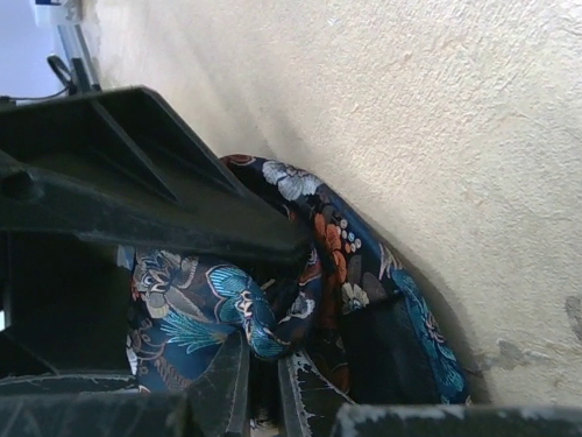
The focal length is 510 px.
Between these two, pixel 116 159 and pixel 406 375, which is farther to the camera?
pixel 116 159

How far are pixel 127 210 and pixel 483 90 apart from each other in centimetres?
9.0

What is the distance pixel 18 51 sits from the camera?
28.67 inches

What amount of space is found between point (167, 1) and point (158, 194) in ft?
0.582

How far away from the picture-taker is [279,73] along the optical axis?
0.594ft

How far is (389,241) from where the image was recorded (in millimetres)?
143

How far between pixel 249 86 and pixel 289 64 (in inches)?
1.33

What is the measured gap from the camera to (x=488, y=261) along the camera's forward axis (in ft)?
0.373

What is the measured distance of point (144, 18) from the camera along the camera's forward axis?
12.67 inches

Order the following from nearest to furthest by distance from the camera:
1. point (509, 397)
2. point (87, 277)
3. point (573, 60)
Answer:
point (573, 60) → point (509, 397) → point (87, 277)

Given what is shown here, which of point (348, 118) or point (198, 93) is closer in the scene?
point (348, 118)

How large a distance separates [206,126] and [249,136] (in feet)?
0.161

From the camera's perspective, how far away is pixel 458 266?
12.2 cm

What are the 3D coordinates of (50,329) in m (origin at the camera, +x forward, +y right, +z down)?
(0.174, -0.084, 0.039)

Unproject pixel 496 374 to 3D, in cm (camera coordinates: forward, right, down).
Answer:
(11.6, 4.7, 3.6)

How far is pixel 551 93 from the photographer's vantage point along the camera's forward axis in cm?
9.5

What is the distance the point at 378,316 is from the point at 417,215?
0.094 feet

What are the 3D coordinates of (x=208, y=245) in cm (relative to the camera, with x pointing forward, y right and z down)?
(13.9, -2.3, 0.7)

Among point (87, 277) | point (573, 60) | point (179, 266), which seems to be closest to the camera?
point (573, 60)

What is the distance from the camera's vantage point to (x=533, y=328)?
106mm

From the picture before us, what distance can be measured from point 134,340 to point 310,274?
0.058m

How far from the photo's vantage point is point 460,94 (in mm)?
113

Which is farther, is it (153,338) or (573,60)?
(153,338)
